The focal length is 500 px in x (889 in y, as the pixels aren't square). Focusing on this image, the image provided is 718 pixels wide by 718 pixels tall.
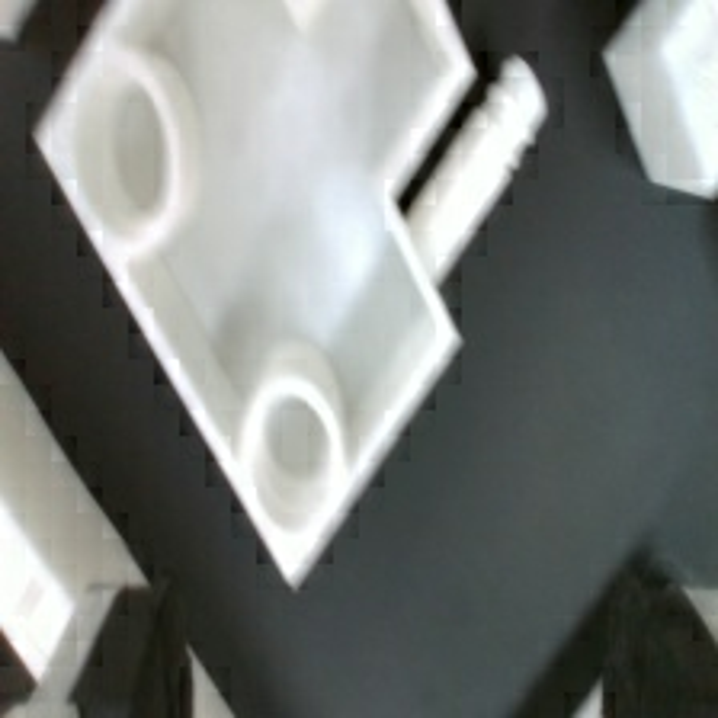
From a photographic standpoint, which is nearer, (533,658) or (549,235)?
(549,235)

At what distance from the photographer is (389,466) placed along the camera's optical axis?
193mm

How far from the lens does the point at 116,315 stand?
0.18 meters

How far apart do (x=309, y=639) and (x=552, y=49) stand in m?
0.15

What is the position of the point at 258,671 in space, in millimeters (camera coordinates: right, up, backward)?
(-42, -71, -201)

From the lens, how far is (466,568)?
20.0 cm

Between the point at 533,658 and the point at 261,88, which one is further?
the point at 533,658

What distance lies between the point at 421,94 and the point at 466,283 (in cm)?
4.1

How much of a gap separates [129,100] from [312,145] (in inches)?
2.46

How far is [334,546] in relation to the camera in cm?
19.5

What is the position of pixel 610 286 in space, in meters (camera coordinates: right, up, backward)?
(0.091, 0.014, -0.188)

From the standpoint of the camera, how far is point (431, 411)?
0.19 metres

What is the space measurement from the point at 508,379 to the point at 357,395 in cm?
5.7

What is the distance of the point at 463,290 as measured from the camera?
185mm

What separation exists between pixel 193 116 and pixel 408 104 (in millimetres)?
76

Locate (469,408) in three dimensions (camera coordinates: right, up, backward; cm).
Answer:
(4.0, -1.2, -19.1)

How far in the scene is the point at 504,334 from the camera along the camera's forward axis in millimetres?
188

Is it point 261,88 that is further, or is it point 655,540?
point 655,540

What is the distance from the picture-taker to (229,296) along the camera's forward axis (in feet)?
0.62

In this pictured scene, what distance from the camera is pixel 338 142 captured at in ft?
0.60

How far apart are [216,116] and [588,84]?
0.426 ft
